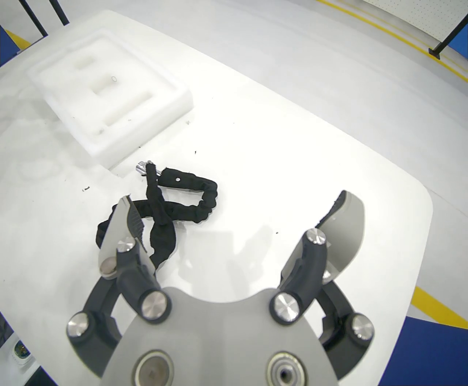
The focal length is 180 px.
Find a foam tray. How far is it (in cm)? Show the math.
Pixel: (171, 95)
Opposite edges: (64, 123), (149, 60)
Apparent span = √((149 − 64)² + (123 − 60)²) = 106 px
Physical span ≈ 19.4 cm
Distance from the camera = focal length × physical span ÷ apparent span = 180 × 19.4 ÷ 106 = 32.9 cm
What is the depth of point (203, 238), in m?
0.262
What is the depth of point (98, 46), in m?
0.353
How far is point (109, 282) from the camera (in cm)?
8.0
